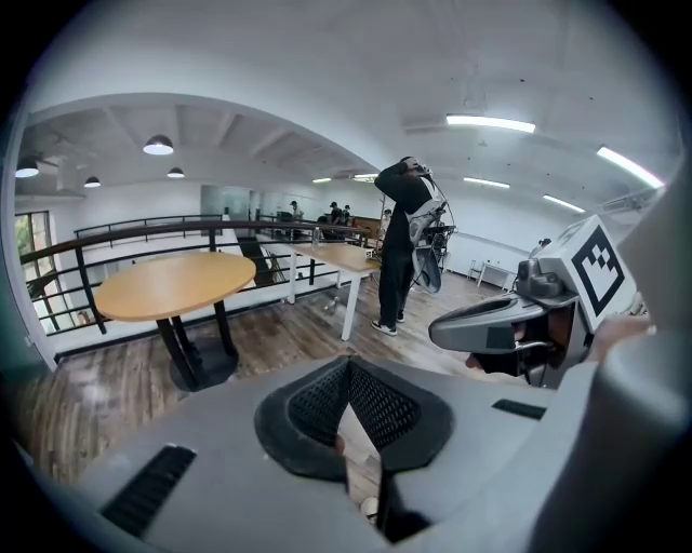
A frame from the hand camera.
Of the surface at (484, 268) and the surface at (462, 318), the one with the larger depth is the surface at (484, 268).
The distance from the camera to the surface at (451, 243) exceeds that to the surface at (447, 335) by 5.14 metres.
The camera's distance to the surface at (277, 277) comes out to 2.73 metres.
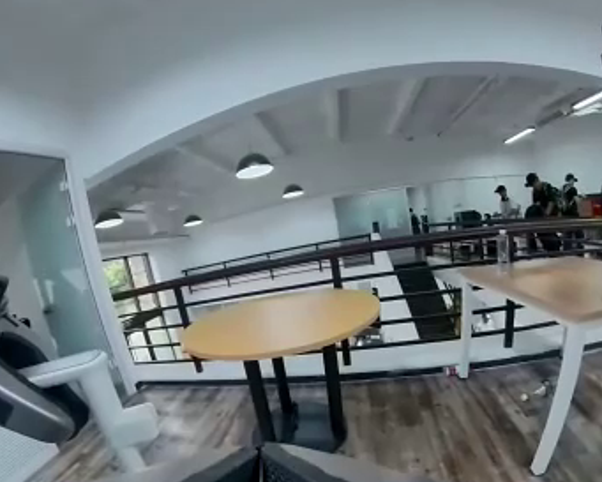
Of the surface at (55, 327) and the surface at (166, 449), the one with the larger depth is the surface at (55, 327).
The camera's distance to the surface at (265, 218) comes out to 7.30 metres.
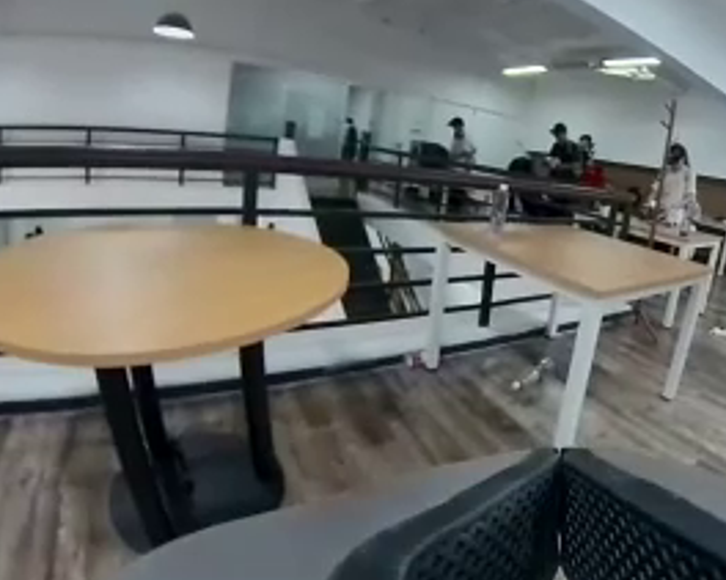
Of the surface at (532, 81) and the surface at (295, 309), the one with the larger depth is the surface at (532, 81).
The camera's distance to the surface at (499, 17) comes out to 5.19 metres.
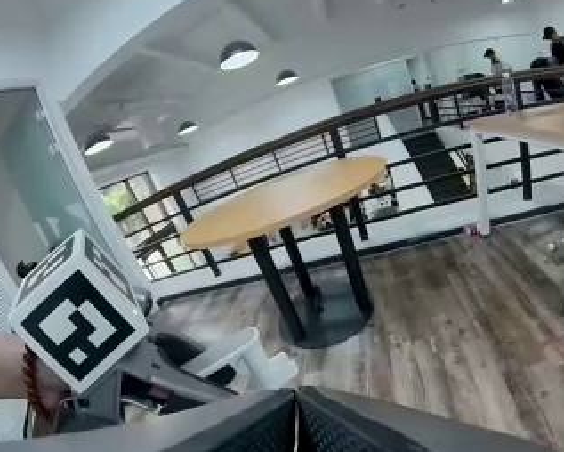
Of the surface at (198, 70) and the surface at (95, 146), the one with the larger depth is the surface at (198, 70).
The camera's distance to the surface at (337, 322) comes out to 1.35 metres.
